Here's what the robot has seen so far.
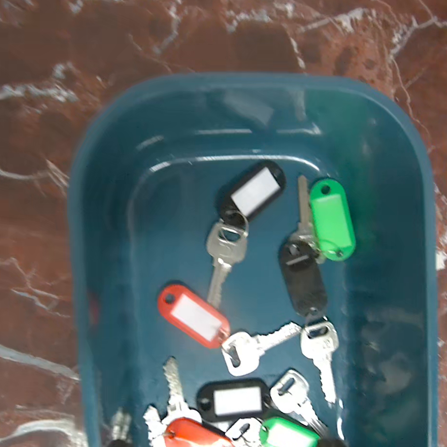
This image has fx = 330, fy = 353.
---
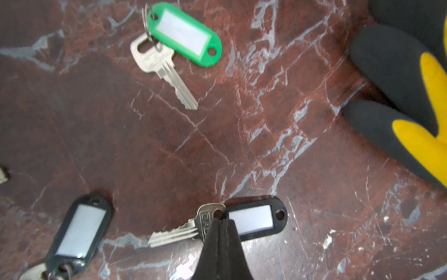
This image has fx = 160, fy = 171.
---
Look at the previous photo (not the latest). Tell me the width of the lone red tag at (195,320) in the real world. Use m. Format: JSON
{"value_m": 0.02}
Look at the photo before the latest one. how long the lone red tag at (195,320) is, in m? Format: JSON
{"value_m": 0.05}
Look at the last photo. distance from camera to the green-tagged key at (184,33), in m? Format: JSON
{"value_m": 0.10}
